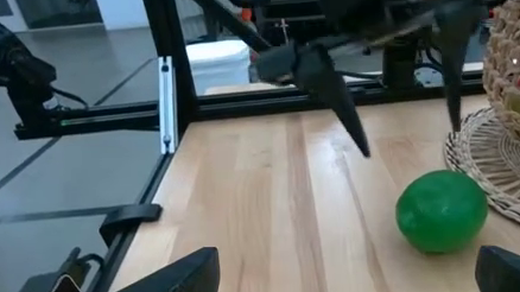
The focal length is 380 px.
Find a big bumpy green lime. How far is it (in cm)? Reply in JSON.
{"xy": [442, 205], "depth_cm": 30.1}
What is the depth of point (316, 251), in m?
0.34
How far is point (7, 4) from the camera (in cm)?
480.9
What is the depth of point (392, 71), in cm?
62.5
